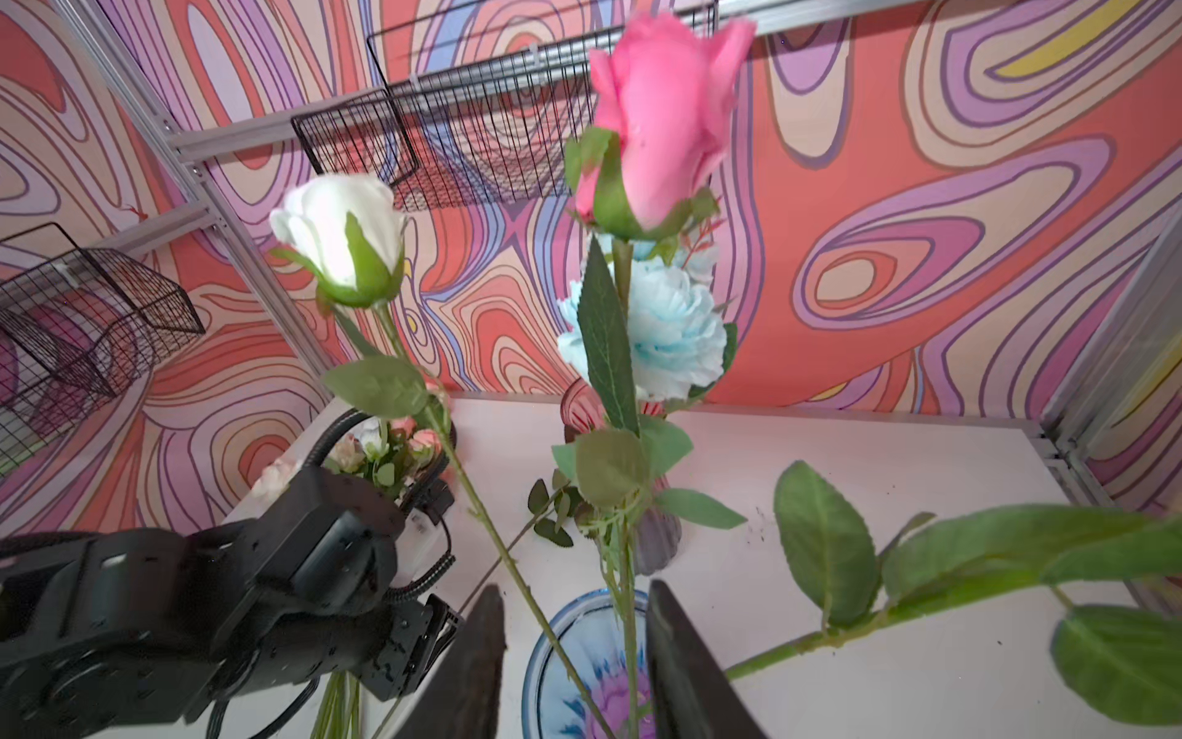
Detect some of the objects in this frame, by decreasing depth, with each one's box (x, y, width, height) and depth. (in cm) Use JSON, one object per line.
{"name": "pink rose", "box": [409, 429, 32, 28], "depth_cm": 61.3}
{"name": "black wire basket", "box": [292, 0, 425, 211], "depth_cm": 52.0}
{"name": "light blue flower", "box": [558, 259, 168, 142], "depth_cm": 16.5}
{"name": "pink rose", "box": [575, 14, 181, 216], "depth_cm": 11.8}

